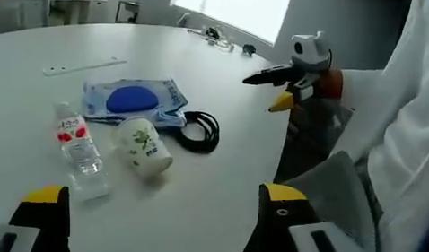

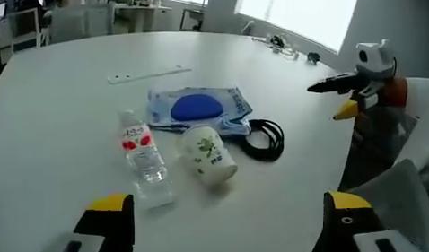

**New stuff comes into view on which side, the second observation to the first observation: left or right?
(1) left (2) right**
2

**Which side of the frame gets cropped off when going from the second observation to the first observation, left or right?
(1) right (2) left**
2

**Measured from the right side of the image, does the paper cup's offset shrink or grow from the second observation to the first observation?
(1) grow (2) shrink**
1

